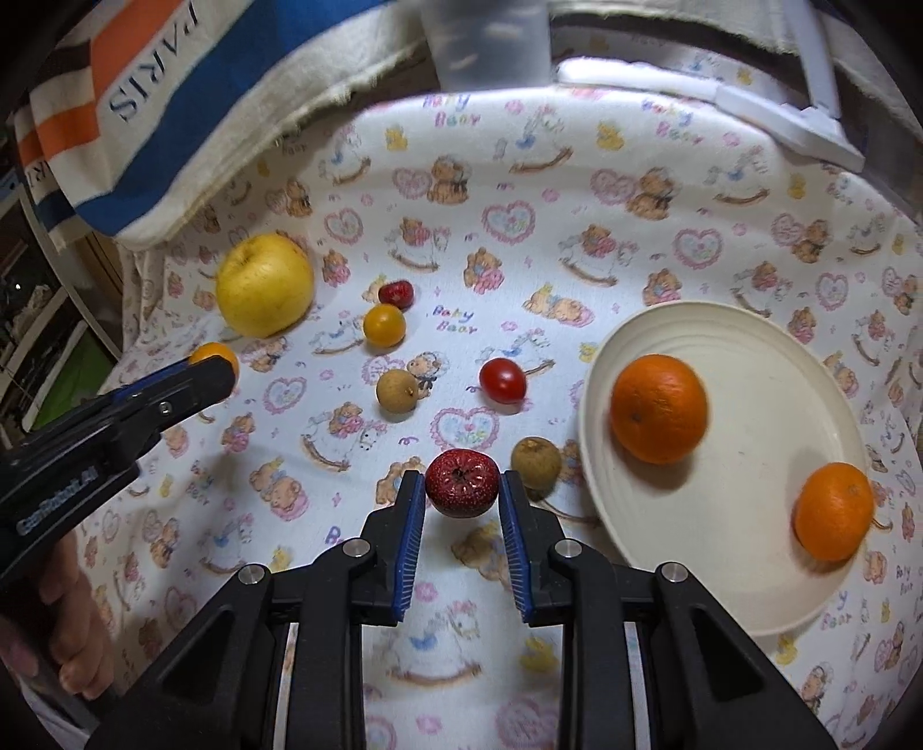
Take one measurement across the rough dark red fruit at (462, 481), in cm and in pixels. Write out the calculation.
Physical size ≈ 2.5 cm
Endpoints: (462, 449), (462, 517)
Size in pixels = 517 - 449 = 68 px
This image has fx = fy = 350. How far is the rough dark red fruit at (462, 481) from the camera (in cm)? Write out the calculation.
Depth = focal length × physical size / size in pixels = 350 × 2.5 / 68 = 12.9 cm
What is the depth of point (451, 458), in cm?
12.7
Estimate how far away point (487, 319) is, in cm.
24.0
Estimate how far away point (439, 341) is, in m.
0.233
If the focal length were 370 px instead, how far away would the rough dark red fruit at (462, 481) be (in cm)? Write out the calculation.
Depth = focal length × physical size / size in pixels = 370 × 2.5 / 68 = 13.6 cm
